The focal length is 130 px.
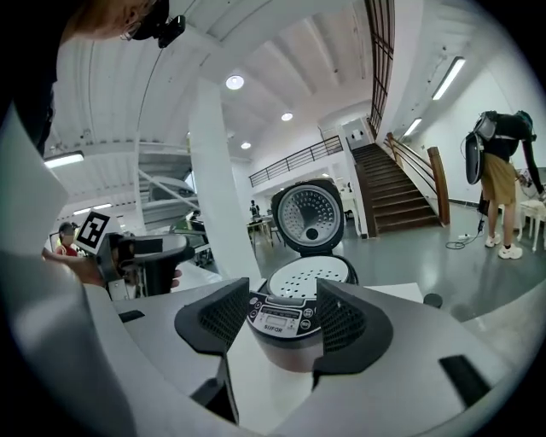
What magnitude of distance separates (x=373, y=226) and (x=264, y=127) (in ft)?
21.726

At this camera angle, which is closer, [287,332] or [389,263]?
[287,332]

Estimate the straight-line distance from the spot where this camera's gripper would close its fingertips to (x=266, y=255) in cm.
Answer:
285.1

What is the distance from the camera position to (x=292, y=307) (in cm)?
20.6

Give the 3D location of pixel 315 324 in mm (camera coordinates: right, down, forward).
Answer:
(56, 170, 165)

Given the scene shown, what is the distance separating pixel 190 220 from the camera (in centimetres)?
94.4

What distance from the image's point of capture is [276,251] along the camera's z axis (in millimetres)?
2936

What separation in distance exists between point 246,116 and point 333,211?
6.407 metres

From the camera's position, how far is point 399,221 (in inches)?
73.90

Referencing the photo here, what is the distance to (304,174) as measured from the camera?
5955 millimetres

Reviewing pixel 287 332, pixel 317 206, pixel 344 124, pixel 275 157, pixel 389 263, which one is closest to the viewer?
pixel 287 332

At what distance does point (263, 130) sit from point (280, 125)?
937 millimetres

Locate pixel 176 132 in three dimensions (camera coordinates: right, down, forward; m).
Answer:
(-1.494, -1.224, 1.359)

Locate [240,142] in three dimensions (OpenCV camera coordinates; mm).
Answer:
(-2144, -4052, 6279)

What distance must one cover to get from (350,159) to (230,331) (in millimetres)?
2484

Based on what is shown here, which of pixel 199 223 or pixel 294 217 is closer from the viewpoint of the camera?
pixel 294 217

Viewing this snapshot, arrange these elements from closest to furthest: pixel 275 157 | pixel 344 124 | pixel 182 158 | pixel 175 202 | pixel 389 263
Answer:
pixel 175 202
pixel 182 158
pixel 389 263
pixel 344 124
pixel 275 157

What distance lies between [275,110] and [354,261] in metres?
6.413

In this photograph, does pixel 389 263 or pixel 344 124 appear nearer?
pixel 389 263

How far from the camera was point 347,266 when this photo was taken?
0.327m

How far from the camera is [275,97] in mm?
4069

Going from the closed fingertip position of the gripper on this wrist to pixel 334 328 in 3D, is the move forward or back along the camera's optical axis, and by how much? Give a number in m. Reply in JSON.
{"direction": "back", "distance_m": 0.042}

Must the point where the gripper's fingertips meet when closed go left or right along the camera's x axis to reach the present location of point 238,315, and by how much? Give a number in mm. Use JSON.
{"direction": "left", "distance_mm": 22}

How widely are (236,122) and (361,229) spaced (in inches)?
249.91

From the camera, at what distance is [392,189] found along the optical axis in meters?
2.388

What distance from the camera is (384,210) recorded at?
2.226 metres

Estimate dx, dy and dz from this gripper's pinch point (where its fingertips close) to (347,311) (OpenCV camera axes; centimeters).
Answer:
(4.4, -0.1, -5.0)
